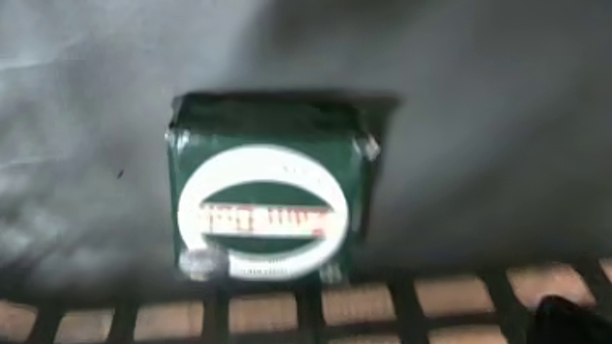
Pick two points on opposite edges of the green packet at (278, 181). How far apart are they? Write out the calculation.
Real size ≈ 6.9 cm
Edges: (276, 282), (281, 91)
Size in pixels = √((281 − 276)² + (282 − 91)²) = 191 px
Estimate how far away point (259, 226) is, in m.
0.179
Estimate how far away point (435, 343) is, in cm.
18.5
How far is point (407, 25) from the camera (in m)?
0.167
